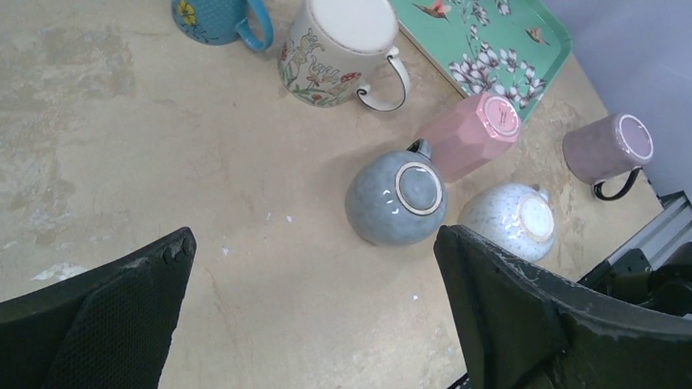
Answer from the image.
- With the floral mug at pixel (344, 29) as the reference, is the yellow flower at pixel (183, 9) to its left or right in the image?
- left
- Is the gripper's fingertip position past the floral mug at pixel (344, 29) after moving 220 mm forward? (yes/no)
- no
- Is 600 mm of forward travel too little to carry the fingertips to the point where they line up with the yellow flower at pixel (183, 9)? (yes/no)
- no
